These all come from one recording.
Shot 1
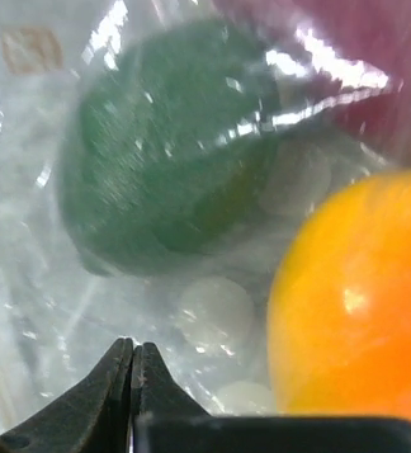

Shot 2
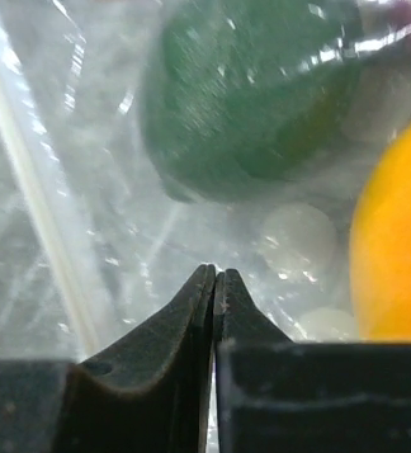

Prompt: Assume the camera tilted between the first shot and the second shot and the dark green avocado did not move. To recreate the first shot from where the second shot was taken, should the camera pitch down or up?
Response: Up

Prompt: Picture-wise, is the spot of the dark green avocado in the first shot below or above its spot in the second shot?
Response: Below

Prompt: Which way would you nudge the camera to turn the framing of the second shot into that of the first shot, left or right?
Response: Right

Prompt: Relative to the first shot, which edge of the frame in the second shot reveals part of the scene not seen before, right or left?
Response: Left

